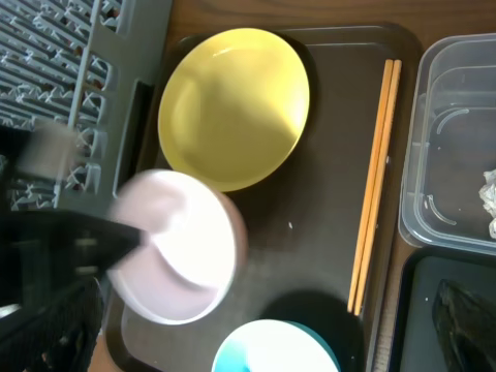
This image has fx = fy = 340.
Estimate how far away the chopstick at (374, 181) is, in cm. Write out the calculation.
True size ≈ 23.7 cm
Edge pixels: (354, 312), (394, 62)
Size in the image = sqrt((394 - 354)^2 + (312 - 62)^2) = 253 px
Depth = focal length * true size / size in the image = 340 * 23.7 / 253 = 31.8 cm
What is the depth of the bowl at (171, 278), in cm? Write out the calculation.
True size ≈ 12.0 cm
Edge pixels: (137, 313), (202, 184)
Size in the image = sqrt((202 - 137)^2 + (313 - 184)^2) = 144 px
Depth = focal length * true size / size in the image = 340 * 12.0 / 144 = 28.3 cm
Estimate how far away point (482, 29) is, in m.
0.297
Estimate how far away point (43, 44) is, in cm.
50.9
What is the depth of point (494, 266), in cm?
26.7
